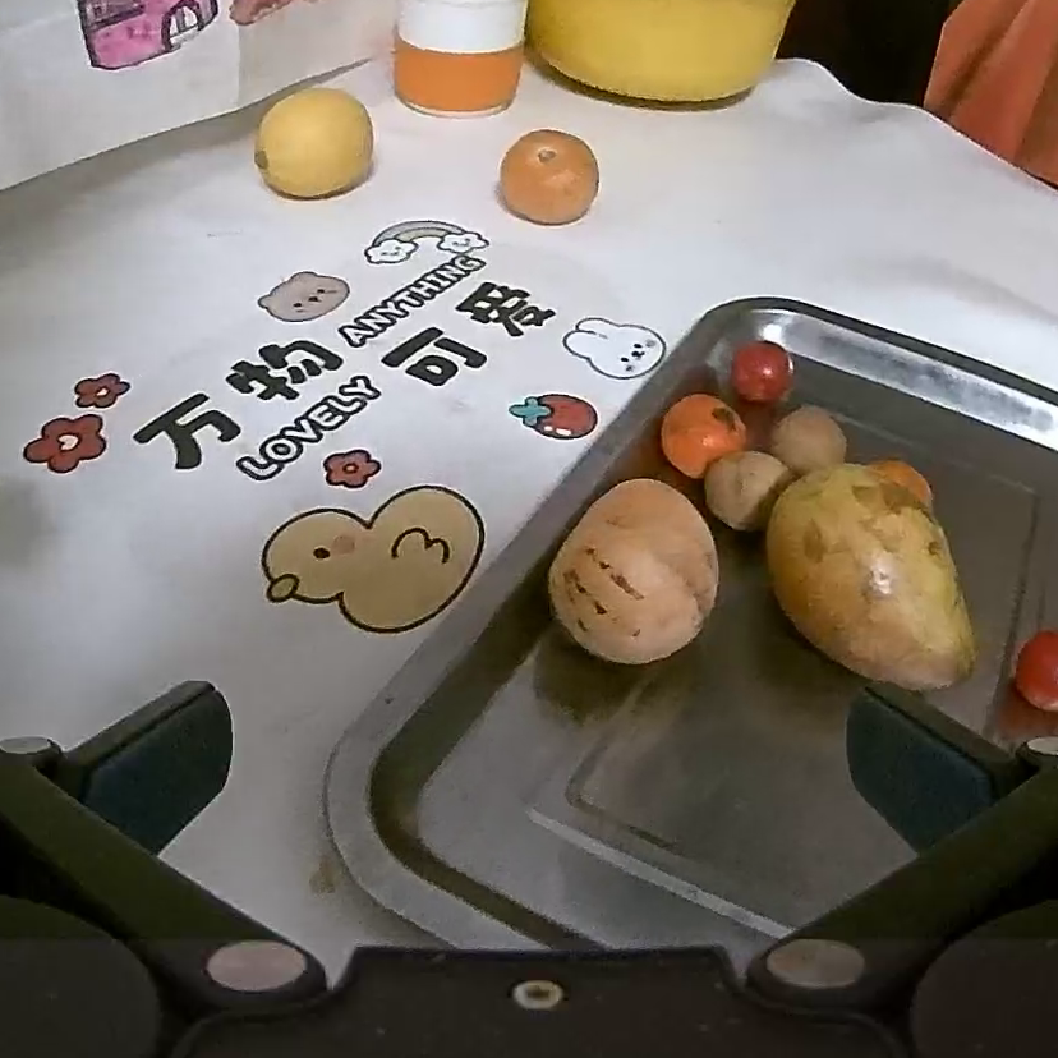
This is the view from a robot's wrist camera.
Query: If the yellow mango at column 866, row 575 stays put, does the orange-and-white jar at column 459, row 21 need a nudge closer to the camera or farther from the camera to meet it?
Result: closer
Query: In the picture, would the yellow bowl at column 661, row 21 be moved right or left to get to the yellow mango at column 866, row 575?
Result: right
Query: which way does the orange at column 546, row 173 need to move to get to the steel tray at column 763, row 783? left or right?
Result: right
Query: Compared to the orange-and-white jar at column 459, row 21, is the yellow mango at column 866, row 575 more to the left or to the right in this photo?
Result: right
Query: hey, quick one: if someone slid the yellow bowl at column 661, row 21 over to the steel tray at column 763, row 783, would it be getting closer to the camera or farther from it?
Result: closer
Query: For the yellow lemon at column 312, row 141 to end up at the yellow mango at column 866, row 575, does it shift right or left?
Result: right
